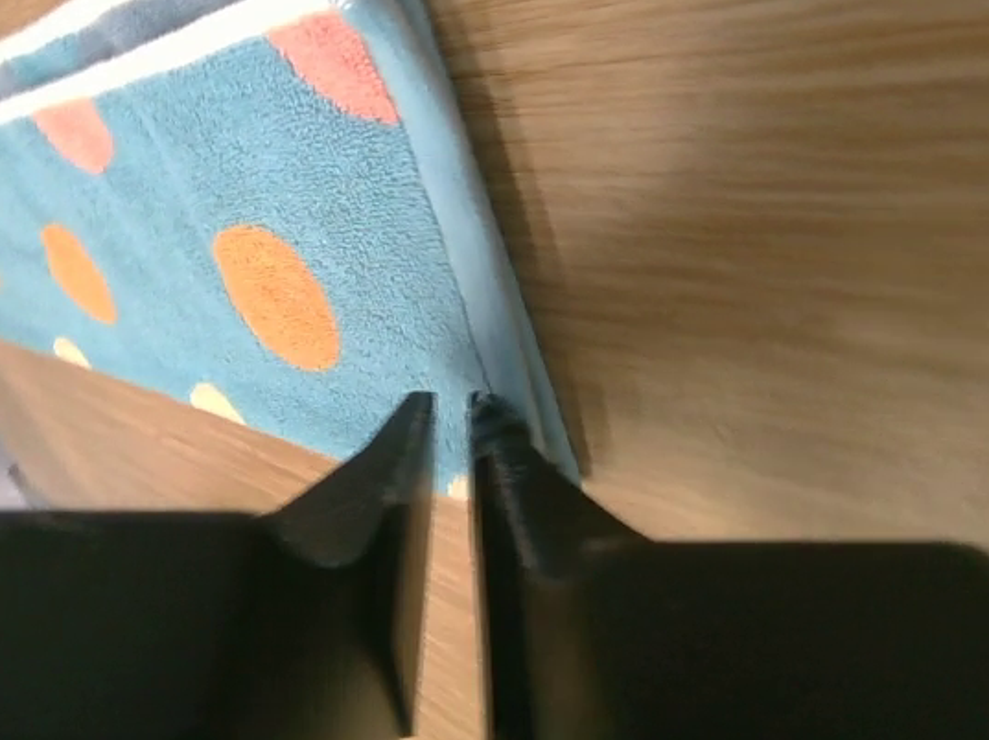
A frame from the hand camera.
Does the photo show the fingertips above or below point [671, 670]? above
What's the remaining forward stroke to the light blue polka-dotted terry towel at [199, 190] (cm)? around 6.4 cm
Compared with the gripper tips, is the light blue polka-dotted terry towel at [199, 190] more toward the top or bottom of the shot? top
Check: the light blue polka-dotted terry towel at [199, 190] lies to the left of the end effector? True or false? true
